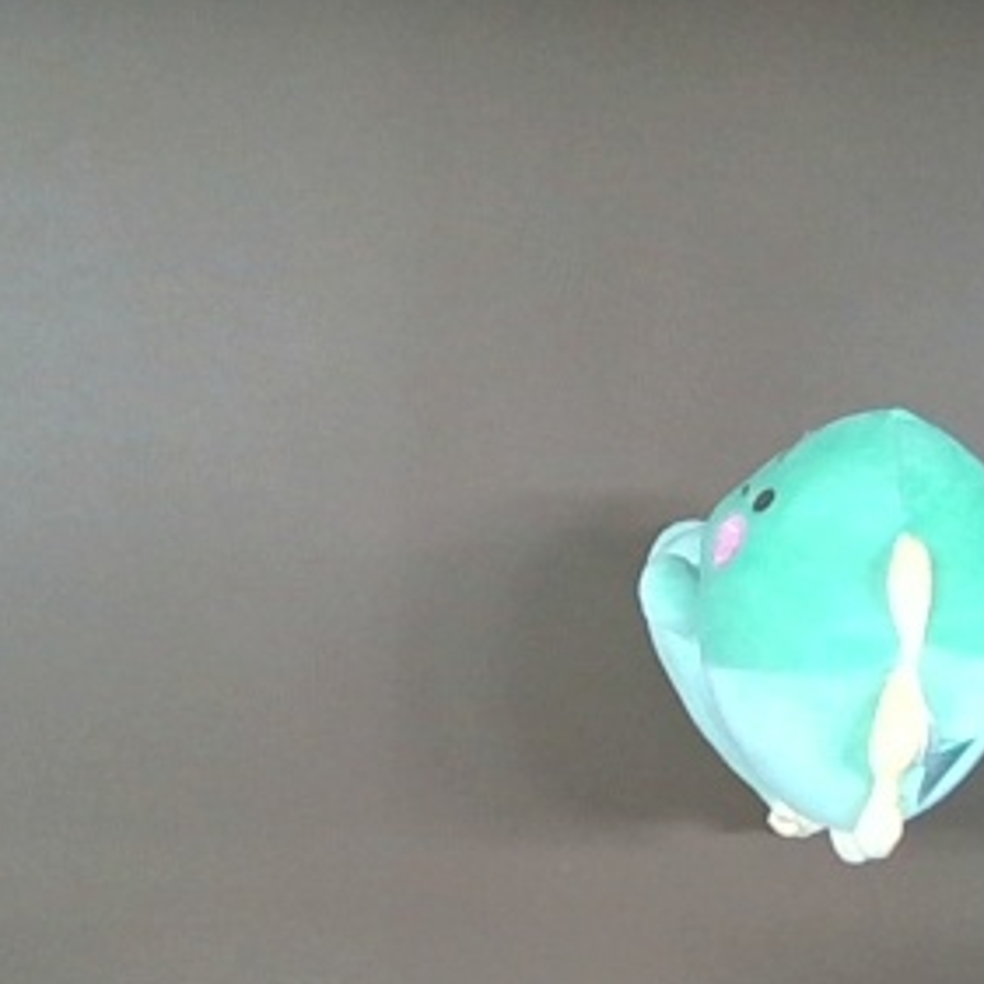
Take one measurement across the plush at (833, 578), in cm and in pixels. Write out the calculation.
True size ≈ 10.9 cm
Edges: (761, 470), (964, 776)
Size in the image = sqrt((964 - 761)^2 + (776 - 470)^2) = 367 px
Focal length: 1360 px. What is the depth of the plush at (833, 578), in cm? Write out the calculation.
Distance from the camera = focal length * true size / size in the image = 1360 * 10.9 / 367 = 40.4 cm
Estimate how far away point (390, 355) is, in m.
0.549
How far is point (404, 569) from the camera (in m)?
0.557
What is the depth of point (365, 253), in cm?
54.5
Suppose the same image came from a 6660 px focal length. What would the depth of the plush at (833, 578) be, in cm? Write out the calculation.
Distance from the camera = focal length * true size / size in the image = 6660 * 10.9 / 367 = 197.8 cm
